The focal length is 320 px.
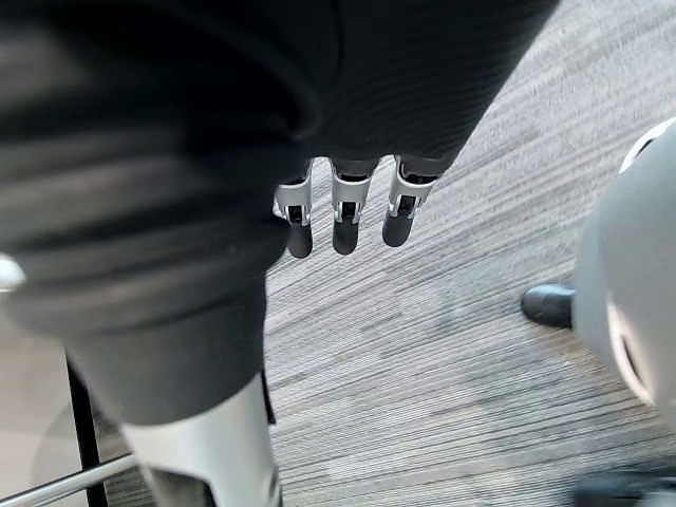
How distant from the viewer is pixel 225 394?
66 mm

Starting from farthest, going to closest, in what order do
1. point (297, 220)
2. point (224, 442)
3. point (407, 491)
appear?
point (407, 491)
point (297, 220)
point (224, 442)

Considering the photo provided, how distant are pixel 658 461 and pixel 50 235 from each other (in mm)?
673

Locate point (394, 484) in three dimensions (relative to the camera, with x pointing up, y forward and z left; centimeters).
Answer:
(-41.2, 60.4, -12.3)

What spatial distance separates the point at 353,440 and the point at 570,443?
37.1 centimetres

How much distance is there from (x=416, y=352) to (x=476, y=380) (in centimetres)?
10.8

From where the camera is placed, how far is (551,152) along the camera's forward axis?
1.641ft

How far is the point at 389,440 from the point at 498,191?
1.629 feet

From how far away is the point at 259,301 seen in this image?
2.67 inches

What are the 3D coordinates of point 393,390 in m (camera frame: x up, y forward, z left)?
(-0.237, 0.613, -0.122)

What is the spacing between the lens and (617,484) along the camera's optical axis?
16.99 inches

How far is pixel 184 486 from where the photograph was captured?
0.227 ft

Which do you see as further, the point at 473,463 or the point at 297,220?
the point at 473,463

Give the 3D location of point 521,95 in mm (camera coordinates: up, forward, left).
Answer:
(283, 525, -316)

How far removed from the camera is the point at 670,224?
191mm

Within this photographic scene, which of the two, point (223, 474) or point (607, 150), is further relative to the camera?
point (607, 150)

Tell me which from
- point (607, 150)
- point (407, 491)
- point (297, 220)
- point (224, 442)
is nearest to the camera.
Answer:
point (224, 442)

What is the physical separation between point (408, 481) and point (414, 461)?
0.041 m

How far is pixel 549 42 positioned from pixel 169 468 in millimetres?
714

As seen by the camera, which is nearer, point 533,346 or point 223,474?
point 223,474

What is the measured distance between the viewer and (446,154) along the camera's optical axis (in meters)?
0.092

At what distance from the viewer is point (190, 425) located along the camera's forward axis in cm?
6.5

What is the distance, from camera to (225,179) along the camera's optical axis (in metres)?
0.050
